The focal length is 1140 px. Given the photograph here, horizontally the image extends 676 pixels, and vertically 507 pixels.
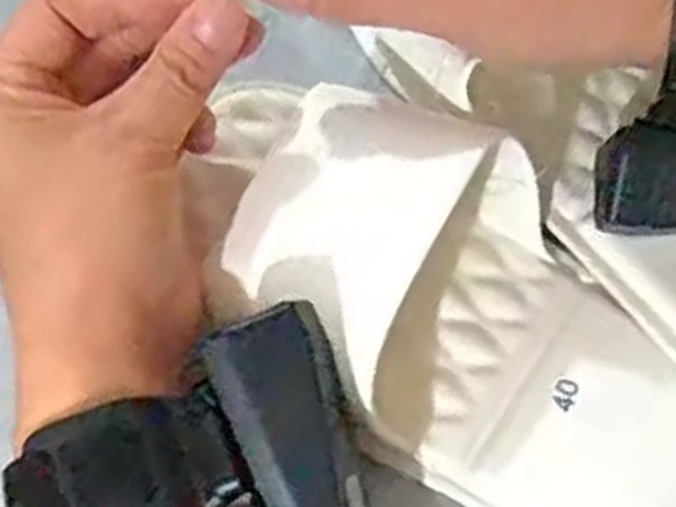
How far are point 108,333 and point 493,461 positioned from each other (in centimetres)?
12.1

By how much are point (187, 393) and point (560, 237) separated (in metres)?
0.14

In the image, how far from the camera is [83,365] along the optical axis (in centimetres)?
31.5

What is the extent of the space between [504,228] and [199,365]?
0.12 metres

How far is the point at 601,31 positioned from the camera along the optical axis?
323mm

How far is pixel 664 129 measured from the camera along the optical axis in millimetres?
336

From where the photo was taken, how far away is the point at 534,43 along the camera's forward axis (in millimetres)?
328

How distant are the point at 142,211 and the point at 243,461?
78 mm

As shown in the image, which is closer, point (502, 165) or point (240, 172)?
point (502, 165)

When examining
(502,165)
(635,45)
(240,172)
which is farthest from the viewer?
(240,172)

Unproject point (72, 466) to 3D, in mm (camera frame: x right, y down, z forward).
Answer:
(-70, 56, 302)

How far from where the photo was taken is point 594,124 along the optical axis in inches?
15.35

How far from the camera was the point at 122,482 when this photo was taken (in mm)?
303

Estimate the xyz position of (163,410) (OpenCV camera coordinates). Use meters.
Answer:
(-0.047, 0.042, 0.310)

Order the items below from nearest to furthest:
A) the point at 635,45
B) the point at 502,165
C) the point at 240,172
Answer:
the point at 635,45 < the point at 502,165 < the point at 240,172

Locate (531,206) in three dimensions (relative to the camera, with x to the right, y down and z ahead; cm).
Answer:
(6.2, -1.5, 36.4)

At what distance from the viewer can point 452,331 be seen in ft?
1.19

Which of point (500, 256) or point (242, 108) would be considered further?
point (242, 108)

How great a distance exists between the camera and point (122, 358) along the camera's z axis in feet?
1.03

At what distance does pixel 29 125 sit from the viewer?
334mm

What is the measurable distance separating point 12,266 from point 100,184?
0.111ft

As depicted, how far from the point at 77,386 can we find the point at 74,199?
54 mm

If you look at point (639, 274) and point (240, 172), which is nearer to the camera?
point (639, 274)
